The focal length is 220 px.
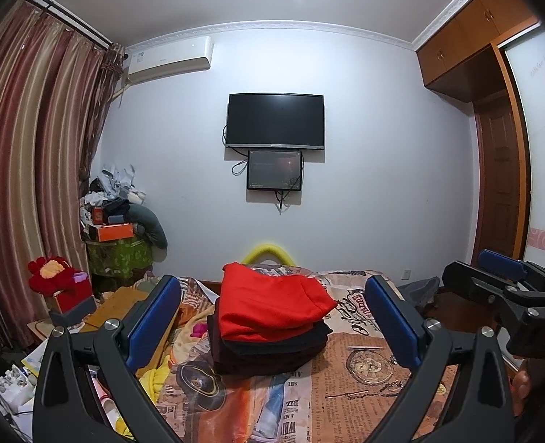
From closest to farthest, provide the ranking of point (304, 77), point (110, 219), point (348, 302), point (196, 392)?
point (196, 392)
point (348, 302)
point (110, 219)
point (304, 77)

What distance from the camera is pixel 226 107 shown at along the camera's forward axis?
61.41 inches

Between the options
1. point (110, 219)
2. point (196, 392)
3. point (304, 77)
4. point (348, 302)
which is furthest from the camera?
point (304, 77)

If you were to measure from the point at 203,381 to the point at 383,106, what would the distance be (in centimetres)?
205.2

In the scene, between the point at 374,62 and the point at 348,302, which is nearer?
the point at 348,302

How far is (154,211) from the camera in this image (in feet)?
5.536

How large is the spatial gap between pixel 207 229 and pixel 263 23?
1.893m

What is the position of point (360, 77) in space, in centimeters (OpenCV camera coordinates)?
(75.0, -121.5, 148.7)

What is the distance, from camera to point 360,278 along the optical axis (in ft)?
3.154

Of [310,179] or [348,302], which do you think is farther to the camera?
[310,179]

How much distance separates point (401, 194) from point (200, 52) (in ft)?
6.708

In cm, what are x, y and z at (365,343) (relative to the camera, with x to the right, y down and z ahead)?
(26.9, 35.8, 54.0)

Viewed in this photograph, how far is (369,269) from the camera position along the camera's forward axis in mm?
1729

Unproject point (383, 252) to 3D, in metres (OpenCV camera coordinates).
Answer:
(0.942, 0.271, 1.706)

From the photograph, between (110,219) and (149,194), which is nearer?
(110,219)

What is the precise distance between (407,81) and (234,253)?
7.189 ft

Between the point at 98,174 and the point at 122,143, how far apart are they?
1.274 feet

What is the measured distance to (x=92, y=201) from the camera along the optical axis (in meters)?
1.349

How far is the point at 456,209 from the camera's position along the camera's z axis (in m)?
1.629

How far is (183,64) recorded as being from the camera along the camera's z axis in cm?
141.8

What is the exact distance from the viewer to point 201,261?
5.717 feet

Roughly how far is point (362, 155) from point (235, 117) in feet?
3.348

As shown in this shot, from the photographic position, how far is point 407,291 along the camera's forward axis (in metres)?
1.500
